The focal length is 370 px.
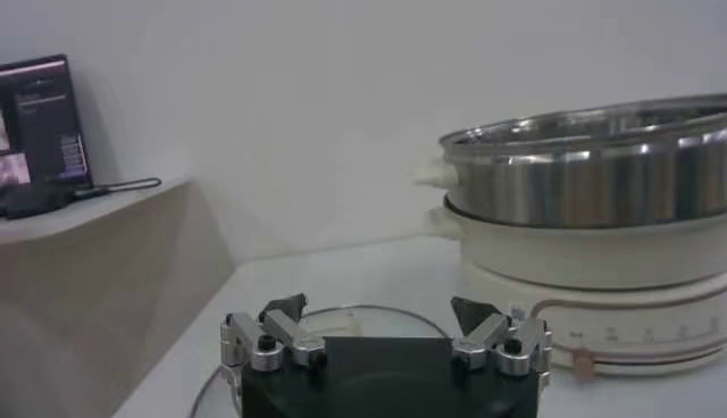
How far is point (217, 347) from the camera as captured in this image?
504mm

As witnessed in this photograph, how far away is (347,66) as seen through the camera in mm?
699

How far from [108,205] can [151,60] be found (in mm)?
329

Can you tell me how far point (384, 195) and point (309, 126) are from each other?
0.201 m

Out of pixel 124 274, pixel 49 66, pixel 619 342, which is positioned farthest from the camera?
pixel 124 274

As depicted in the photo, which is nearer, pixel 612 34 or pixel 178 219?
pixel 612 34

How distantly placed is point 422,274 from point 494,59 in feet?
1.349

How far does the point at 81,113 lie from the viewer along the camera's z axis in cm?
74.9

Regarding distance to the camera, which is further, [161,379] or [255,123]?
[255,123]

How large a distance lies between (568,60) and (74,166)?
0.957m

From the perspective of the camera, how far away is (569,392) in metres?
0.335

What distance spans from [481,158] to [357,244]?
459 mm

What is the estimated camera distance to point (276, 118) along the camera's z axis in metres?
0.732

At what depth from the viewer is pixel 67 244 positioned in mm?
823

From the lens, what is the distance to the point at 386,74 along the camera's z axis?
69.8 cm

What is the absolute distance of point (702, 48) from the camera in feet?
2.109

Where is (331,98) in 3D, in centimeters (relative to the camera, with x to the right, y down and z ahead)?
(-6.5, -21.4, 71.5)

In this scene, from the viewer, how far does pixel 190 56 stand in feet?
2.335

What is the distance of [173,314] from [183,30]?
1.994 feet

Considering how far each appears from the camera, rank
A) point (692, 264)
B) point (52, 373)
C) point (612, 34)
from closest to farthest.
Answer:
point (692, 264), point (612, 34), point (52, 373)

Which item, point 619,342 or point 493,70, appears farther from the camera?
point 493,70

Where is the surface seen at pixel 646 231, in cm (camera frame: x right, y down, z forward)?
(21.5, 1.6, 28.2)

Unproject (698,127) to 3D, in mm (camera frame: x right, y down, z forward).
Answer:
(235, -58, 261)
